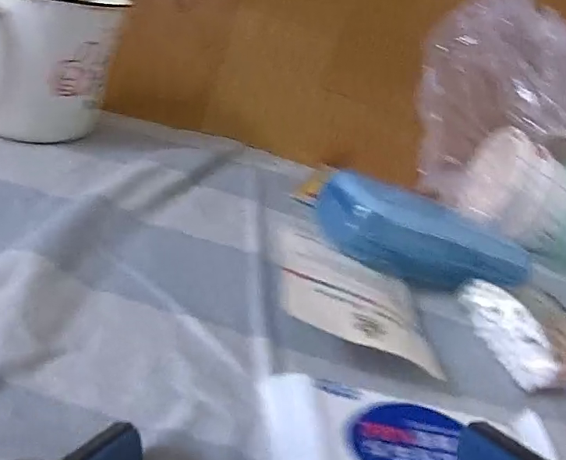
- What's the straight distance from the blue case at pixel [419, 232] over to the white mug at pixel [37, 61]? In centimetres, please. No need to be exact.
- That's roughly 22 cm.
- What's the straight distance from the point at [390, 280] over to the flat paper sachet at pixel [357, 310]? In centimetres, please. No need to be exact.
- That's roughly 5 cm.
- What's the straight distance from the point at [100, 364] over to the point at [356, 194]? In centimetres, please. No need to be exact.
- That's roughly 14 cm.
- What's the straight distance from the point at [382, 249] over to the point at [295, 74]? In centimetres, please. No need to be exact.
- That's roughly 23 cm.
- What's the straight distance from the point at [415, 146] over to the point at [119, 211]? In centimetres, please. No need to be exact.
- That's roughly 29 cm.
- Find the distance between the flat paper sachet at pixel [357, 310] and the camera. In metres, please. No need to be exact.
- It's about 0.23 m away.
